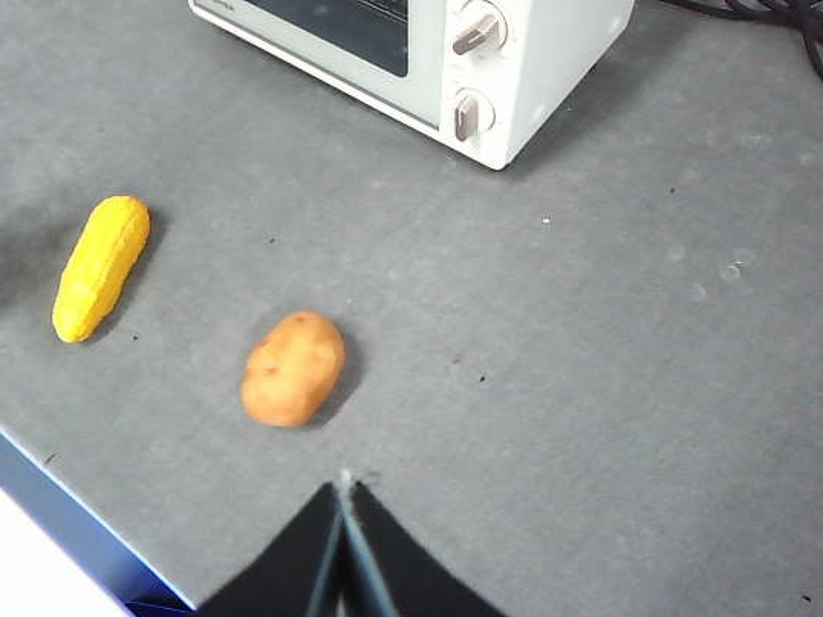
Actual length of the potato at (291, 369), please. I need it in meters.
About 0.088 meters.
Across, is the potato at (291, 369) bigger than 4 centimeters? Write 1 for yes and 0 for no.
1
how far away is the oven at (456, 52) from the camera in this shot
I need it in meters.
0.473 meters.
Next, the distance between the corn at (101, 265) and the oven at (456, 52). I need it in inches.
12.0 inches or so.
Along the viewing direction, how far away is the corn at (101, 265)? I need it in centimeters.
I'd estimate 53.7 centimeters.
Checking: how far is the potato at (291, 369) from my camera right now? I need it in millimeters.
Maybe 470 millimeters.
